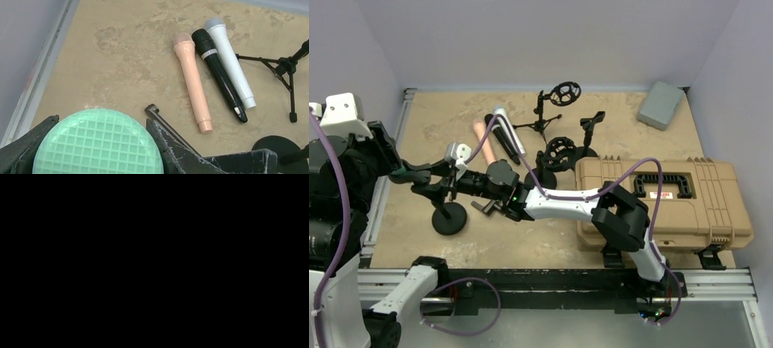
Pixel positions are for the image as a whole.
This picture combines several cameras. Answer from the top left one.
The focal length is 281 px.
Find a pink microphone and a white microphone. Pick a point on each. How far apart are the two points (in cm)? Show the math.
Pink microphone: at (193, 81), depth ≈ 61.1 cm
White microphone: at (230, 63), depth ≈ 63.2 cm
Offset in the image plane ≈ 9.9 cm
Depth offset = 63.2 − 61.1 = 2.1 cm
Total distance = √(offset in the image plane² + depth offset²) = √(9.9² + 2.1²) = 10.1 cm
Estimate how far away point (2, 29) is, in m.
0.537
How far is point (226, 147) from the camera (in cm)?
57.6
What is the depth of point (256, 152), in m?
0.225
